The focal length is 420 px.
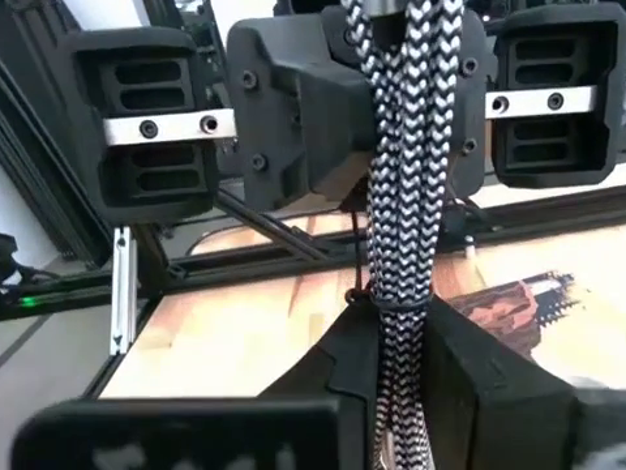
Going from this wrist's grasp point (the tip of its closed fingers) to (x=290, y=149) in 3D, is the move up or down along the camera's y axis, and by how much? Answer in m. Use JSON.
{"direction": "up", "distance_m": 0.045}

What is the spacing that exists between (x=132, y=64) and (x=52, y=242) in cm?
311.5

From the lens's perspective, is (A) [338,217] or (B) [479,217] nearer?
(B) [479,217]

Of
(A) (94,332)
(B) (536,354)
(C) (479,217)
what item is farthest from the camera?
(A) (94,332)

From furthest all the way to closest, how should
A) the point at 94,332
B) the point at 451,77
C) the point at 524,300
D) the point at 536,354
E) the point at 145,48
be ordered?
the point at 94,332
the point at 524,300
the point at 536,354
the point at 145,48
the point at 451,77

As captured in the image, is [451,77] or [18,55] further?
[18,55]

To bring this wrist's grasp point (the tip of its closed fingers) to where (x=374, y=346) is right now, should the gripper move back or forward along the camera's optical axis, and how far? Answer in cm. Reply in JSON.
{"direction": "back", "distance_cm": 3.2}

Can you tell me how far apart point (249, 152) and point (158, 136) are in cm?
2.7

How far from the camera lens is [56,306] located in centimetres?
63.4

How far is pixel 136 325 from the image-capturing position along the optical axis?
21.46 inches

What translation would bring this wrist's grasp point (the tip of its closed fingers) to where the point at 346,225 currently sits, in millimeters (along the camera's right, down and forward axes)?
(30, -34, 535)

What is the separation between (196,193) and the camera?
14.1 cm

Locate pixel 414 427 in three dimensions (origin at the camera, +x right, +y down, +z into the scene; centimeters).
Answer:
(2.3, 4.3, 9.4)

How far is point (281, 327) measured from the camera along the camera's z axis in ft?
1.57

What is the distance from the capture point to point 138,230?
1.831 ft

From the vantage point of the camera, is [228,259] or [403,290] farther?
[228,259]

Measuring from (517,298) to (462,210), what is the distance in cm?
17.5

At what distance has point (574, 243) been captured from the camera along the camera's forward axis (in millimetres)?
488

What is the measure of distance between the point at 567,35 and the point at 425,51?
3.03 inches

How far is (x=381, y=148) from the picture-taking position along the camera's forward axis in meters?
0.08

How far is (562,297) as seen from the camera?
0.40 metres

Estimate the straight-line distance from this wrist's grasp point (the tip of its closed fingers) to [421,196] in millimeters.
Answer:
38

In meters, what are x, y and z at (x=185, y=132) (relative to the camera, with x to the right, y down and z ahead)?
(-0.038, -0.031, 0.132)

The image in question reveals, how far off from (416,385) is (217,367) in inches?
15.20

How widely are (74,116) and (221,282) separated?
46.3cm

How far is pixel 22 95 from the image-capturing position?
89.34 inches

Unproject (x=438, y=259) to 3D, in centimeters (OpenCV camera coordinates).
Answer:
(16.0, 3.1, 52.5)
